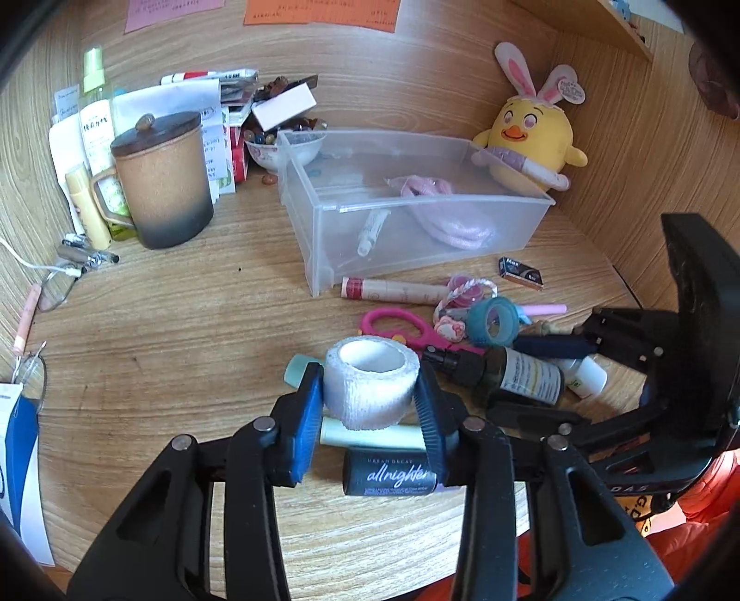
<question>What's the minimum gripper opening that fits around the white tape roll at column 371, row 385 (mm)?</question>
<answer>35</answer>
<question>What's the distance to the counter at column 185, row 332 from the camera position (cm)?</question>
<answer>17.2</answer>
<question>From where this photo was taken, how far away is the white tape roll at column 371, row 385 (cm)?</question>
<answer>9.6</answer>
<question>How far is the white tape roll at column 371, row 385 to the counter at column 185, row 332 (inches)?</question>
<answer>6.0</answer>
